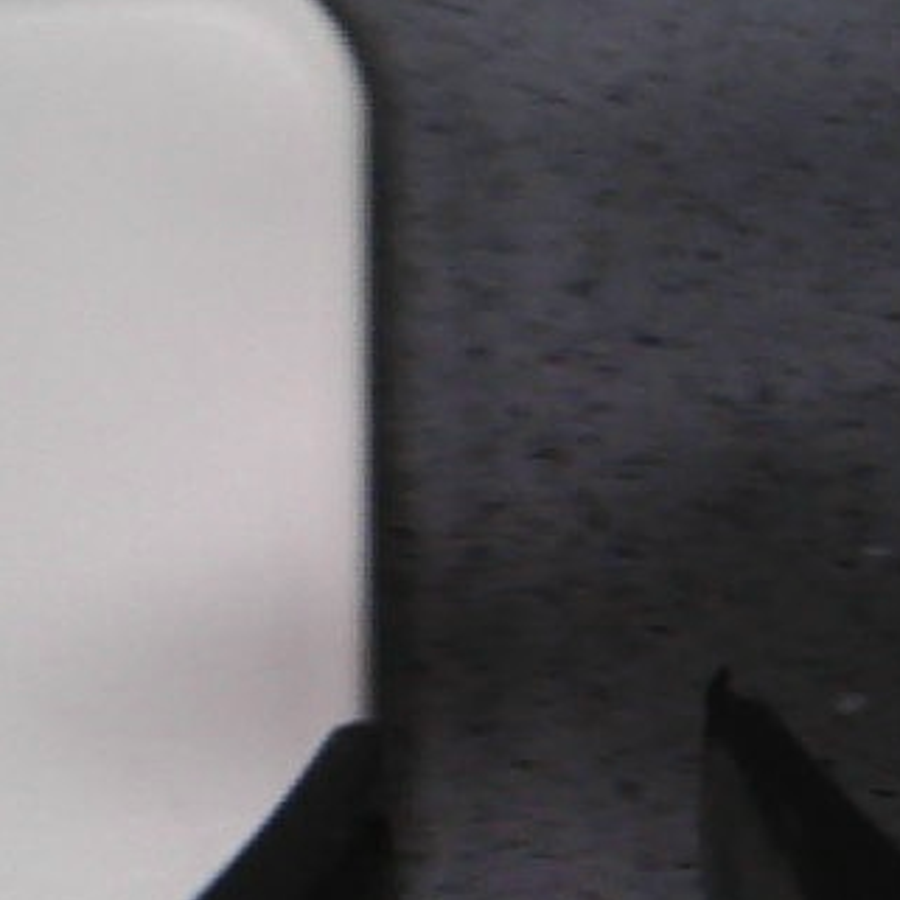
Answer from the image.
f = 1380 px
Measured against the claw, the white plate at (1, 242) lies left.
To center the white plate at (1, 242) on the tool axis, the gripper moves 8.8 centimeters to the left and 2.2 centimeters up.
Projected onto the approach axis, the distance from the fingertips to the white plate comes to 12.2 centimeters.
